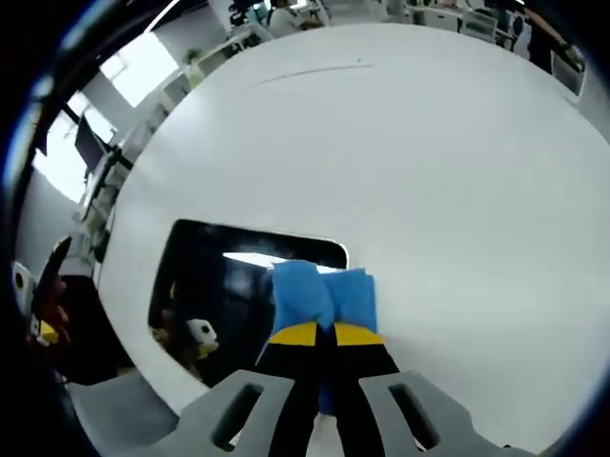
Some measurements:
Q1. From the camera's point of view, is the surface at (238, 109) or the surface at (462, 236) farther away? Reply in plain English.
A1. That would be the surface at (238, 109).

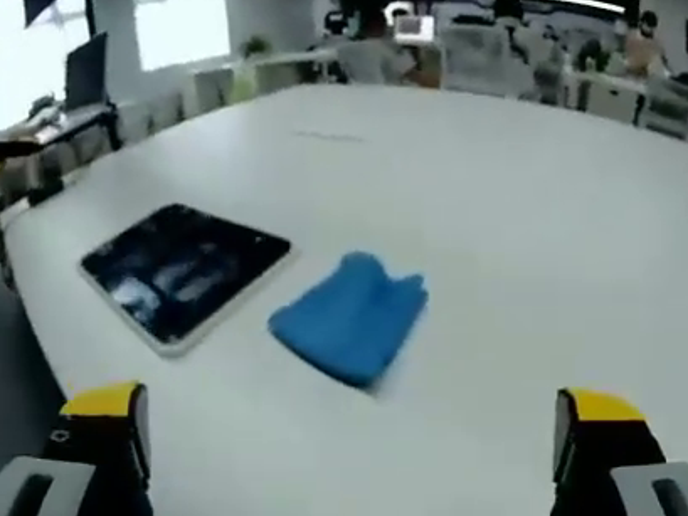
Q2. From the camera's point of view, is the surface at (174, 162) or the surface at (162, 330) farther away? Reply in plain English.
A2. That would be the surface at (174, 162).

